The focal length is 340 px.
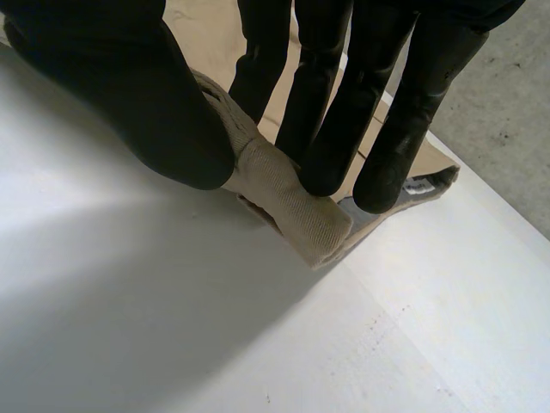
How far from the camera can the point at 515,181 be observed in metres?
0.60

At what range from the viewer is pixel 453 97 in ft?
2.07

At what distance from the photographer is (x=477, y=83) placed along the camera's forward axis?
602 mm

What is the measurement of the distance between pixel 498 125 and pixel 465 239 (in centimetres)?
26.6

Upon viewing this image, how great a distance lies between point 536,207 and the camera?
0.58 meters

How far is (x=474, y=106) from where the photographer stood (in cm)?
61.1

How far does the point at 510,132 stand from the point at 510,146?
0.02 m

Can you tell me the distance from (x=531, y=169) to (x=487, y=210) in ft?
0.40

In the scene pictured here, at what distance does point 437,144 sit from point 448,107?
78 mm

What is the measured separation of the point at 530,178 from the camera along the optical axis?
0.58 m

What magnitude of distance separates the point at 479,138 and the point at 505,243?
21.0 cm

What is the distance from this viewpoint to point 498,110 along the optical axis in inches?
23.31

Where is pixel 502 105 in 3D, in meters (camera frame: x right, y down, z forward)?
(0.403, -0.172, 0.586)

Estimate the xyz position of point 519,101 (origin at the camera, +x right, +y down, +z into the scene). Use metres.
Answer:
(0.422, -0.175, 0.571)

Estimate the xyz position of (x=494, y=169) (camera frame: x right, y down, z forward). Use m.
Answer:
(0.406, -0.062, 0.612)

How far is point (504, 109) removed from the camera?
58.6cm

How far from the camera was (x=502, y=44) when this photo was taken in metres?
0.57

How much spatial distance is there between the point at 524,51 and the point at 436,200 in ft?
1.02
